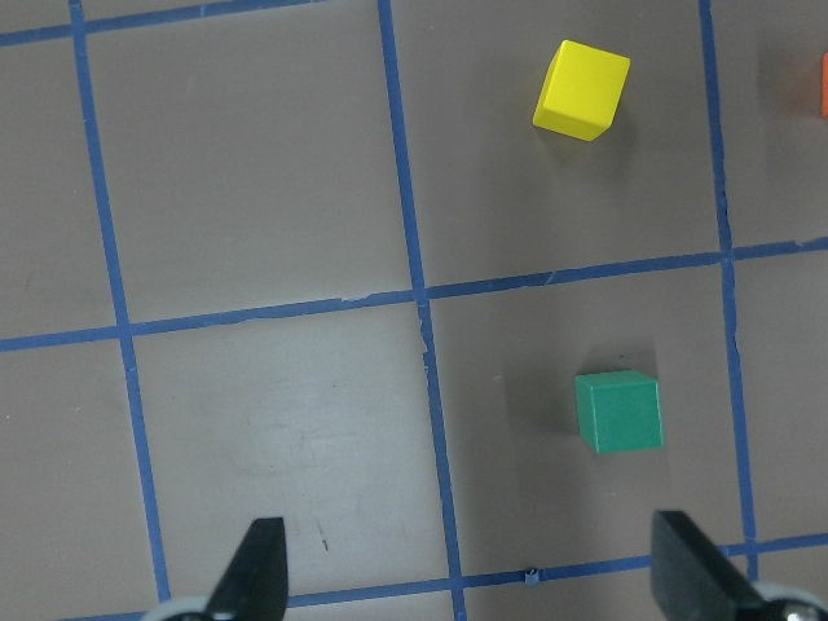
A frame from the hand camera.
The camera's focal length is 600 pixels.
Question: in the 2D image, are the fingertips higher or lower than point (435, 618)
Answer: higher

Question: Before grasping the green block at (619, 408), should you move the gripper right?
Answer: yes

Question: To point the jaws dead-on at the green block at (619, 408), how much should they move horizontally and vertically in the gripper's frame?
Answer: 13.0 cm to the right; 4.1 cm down

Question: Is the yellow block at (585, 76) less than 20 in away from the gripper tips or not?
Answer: yes

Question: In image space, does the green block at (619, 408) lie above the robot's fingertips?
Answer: yes

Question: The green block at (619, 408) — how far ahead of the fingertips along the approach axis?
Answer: 26.8 cm

